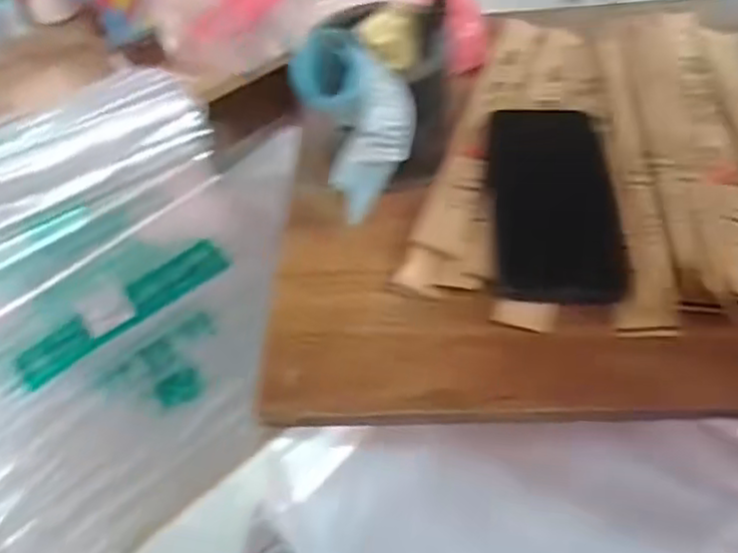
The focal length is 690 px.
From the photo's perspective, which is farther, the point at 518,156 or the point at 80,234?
the point at 80,234

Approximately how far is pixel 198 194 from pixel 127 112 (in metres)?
0.140

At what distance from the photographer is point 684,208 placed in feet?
1.339

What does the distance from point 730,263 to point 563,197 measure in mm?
166

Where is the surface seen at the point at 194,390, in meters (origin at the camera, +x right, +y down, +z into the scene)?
(-0.185, 0.120, 0.728)

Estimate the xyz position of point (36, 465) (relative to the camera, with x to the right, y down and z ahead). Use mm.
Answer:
(-338, 192, 700)

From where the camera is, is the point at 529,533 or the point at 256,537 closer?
the point at 529,533

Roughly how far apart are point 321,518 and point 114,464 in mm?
356

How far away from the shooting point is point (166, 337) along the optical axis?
0.777m

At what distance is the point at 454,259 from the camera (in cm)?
43.2

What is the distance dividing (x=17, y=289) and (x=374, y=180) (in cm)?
59.5

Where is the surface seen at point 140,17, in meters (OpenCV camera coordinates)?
(-0.314, -0.357, 0.948)

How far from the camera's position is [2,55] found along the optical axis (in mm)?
1075

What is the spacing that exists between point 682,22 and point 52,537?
0.728 meters

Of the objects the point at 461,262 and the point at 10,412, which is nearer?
the point at 461,262

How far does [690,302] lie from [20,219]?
75.9 centimetres

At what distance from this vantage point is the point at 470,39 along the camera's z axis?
21.91 inches

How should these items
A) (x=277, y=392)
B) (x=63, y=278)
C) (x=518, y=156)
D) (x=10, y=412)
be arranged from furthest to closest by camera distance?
(x=63, y=278)
(x=10, y=412)
(x=518, y=156)
(x=277, y=392)

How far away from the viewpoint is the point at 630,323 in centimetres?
38.7

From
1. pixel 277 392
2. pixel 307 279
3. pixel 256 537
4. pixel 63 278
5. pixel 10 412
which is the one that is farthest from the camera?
pixel 63 278

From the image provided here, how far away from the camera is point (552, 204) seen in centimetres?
53.8

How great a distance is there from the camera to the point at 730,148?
456 millimetres

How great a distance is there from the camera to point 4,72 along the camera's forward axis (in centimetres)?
101.3
